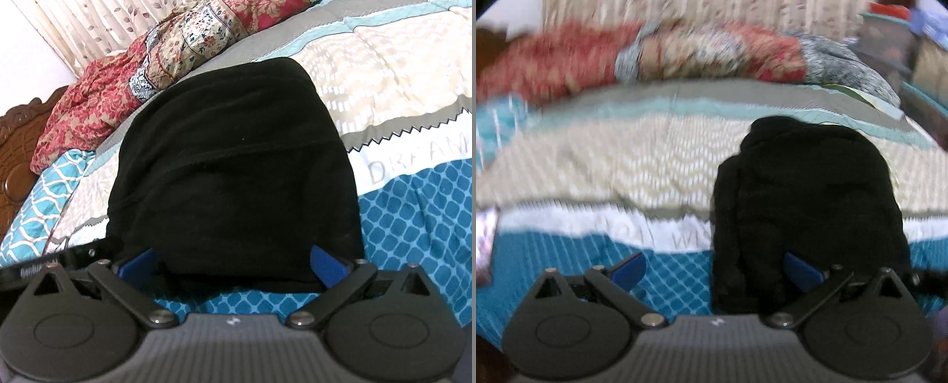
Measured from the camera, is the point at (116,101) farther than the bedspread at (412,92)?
yes
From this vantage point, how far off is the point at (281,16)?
I'd estimate 56.3 centimeters.
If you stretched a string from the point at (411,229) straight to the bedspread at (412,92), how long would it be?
My estimate is 14.5 centimeters.
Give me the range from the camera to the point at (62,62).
The camera is 118.2 centimeters from the point at (62,62).
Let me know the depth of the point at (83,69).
About 126.7 centimeters from the camera.
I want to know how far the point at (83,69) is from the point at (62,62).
~21.1 centimeters
